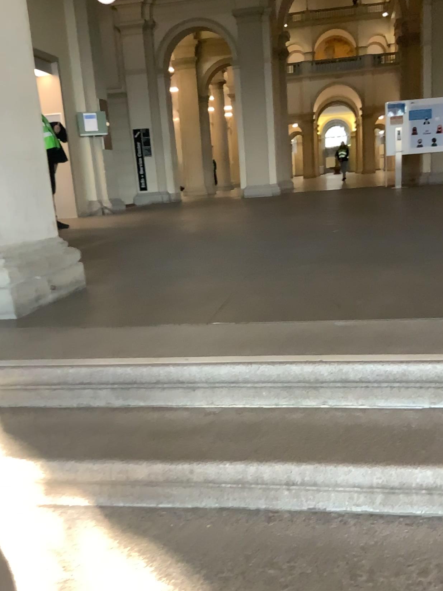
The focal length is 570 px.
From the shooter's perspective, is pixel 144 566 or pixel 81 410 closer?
pixel 144 566

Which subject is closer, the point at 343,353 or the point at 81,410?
the point at 343,353

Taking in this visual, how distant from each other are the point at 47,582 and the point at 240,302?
1.33m

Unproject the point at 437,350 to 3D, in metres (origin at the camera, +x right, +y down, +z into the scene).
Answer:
(0.61, 0.16, 1.60)

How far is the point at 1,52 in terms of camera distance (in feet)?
8.18

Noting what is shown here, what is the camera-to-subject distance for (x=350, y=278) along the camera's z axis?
8.84ft

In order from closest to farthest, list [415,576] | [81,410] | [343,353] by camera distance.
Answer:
[415,576]
[343,353]
[81,410]

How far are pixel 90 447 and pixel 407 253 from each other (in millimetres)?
2372

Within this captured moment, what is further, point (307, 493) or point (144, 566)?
point (307, 493)

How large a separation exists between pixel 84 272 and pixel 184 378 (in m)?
1.90

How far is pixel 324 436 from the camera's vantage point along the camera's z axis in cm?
147

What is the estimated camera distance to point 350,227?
4.68m

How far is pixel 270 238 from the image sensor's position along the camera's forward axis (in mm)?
4351

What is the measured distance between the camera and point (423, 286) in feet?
7.94

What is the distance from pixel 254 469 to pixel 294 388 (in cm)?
35

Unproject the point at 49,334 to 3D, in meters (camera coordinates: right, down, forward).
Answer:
(-0.62, 0.14, 2.08)

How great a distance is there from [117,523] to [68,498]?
0.55ft

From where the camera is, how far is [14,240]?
2.55 m

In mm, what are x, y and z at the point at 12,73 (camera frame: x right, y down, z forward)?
(-919, -974, 2557)

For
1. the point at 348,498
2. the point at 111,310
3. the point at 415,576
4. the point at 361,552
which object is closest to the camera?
the point at 415,576

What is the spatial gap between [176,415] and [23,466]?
0.43 metres

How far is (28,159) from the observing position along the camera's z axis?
265 centimetres

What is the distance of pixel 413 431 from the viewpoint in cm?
146
